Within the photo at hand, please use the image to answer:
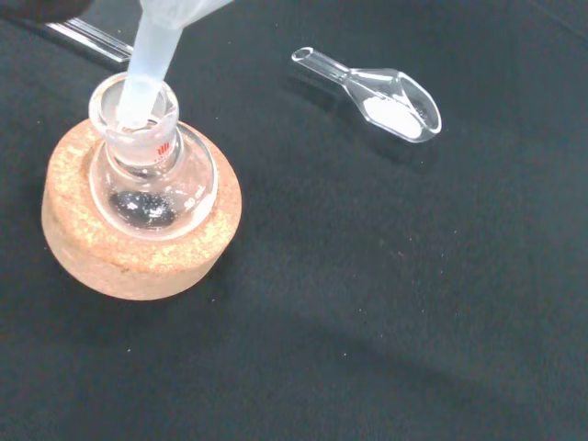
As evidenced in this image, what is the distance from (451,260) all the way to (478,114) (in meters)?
0.14

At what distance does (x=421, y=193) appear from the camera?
34.8 cm

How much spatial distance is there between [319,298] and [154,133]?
4.92 inches

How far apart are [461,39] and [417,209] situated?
7.76 inches

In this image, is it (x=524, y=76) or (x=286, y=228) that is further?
(x=524, y=76)

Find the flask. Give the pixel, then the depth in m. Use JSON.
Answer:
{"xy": [151, 175], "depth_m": 0.211}

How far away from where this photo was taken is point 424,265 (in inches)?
12.59

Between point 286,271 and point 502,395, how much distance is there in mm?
134

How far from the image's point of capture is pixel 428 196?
0.35 meters

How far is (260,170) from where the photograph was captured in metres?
0.30

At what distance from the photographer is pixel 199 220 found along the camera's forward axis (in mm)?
229

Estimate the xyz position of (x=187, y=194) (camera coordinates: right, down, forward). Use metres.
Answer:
(-0.043, -0.011, 0.223)

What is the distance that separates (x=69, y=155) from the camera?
220 millimetres

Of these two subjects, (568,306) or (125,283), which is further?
(568,306)

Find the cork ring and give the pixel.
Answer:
[138,261]

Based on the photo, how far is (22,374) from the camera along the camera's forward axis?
20.4 cm

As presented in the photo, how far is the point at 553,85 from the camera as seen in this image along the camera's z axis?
49.1 centimetres

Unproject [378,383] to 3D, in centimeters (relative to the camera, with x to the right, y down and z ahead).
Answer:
(3.9, 7.7, 26.8)

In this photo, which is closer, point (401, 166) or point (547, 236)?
point (401, 166)
